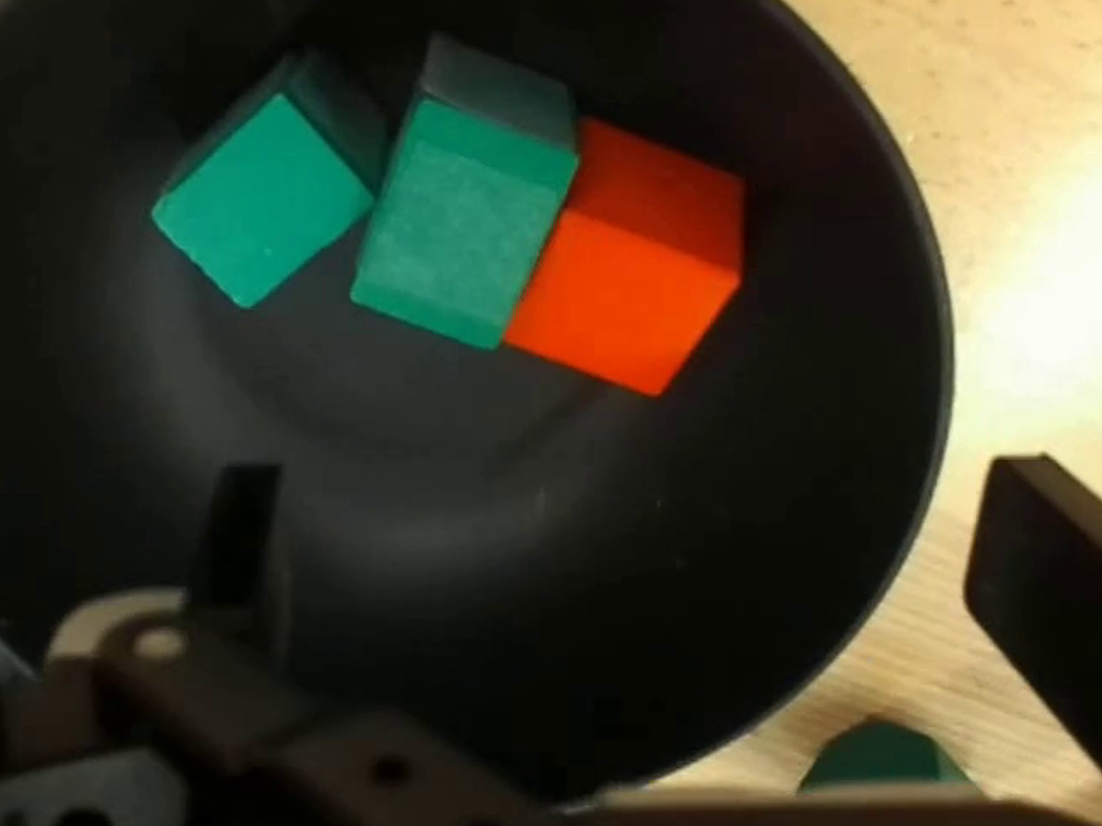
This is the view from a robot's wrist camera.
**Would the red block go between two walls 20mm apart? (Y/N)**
N

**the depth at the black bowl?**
About 268mm

